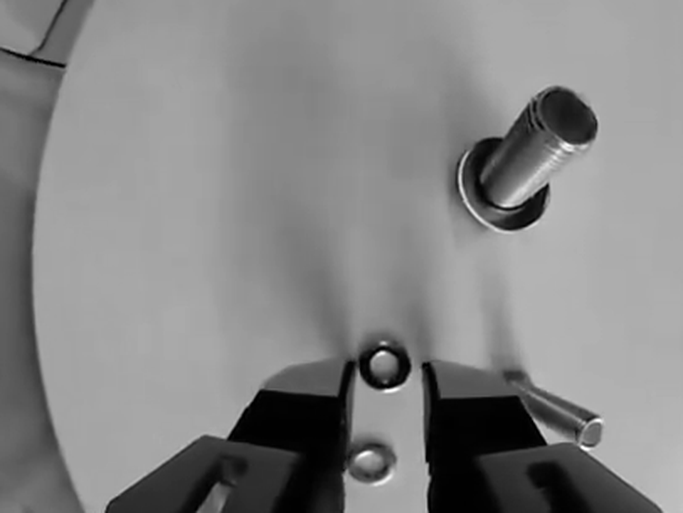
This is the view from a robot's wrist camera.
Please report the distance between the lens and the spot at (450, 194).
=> Roughly 136 millimeters.
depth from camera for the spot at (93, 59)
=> Roughly 170 millimeters.
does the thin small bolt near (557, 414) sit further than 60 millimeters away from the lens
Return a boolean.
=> True
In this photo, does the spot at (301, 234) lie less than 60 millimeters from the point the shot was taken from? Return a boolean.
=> False
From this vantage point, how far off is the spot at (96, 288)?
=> Roughly 147 millimeters.
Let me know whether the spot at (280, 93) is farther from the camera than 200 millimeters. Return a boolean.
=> False
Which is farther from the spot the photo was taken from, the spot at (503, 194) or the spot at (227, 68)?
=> The spot at (227, 68).
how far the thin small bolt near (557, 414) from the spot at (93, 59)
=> Roughly 301 millimeters.
